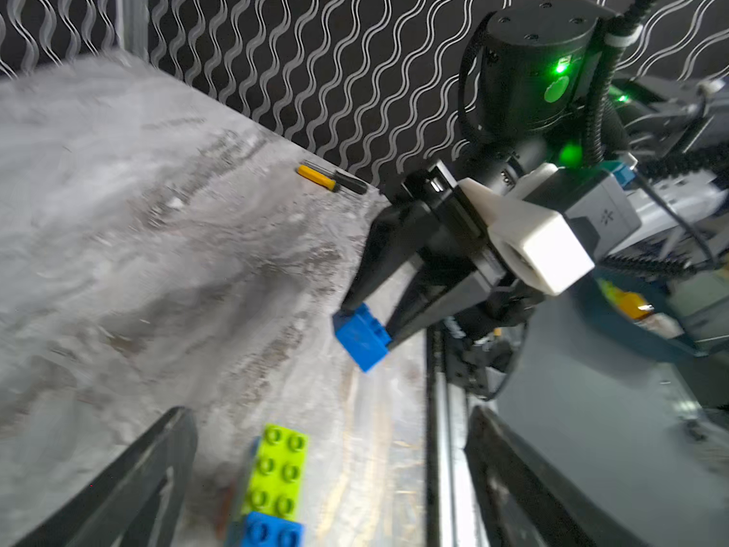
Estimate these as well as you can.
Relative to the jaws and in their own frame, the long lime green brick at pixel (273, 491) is 3.6 centimetres to the left, 12.6 centimetres down and 4.8 centimetres forward.
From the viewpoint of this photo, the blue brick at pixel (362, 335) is 20.9 centimetres away.
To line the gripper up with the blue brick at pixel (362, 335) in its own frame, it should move 2.0 centimetres to the right and 5.7 centimetres down.
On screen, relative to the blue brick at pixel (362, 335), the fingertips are lower.
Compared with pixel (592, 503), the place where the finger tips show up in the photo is higher.
